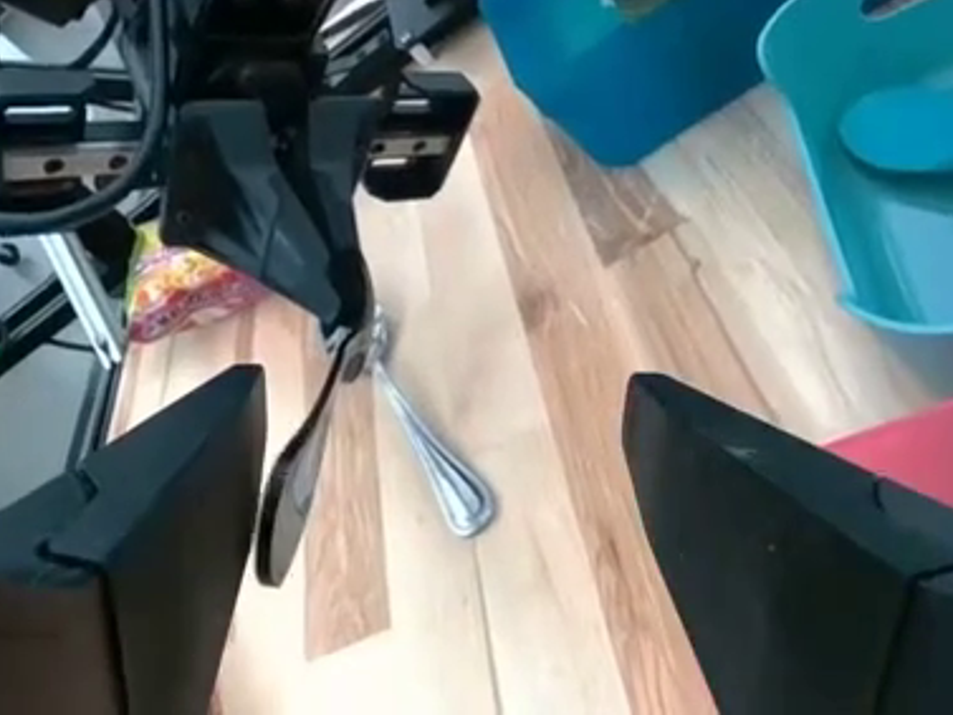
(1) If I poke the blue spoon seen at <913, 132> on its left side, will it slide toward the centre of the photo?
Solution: No
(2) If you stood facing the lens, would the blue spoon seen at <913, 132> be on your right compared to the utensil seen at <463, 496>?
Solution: No
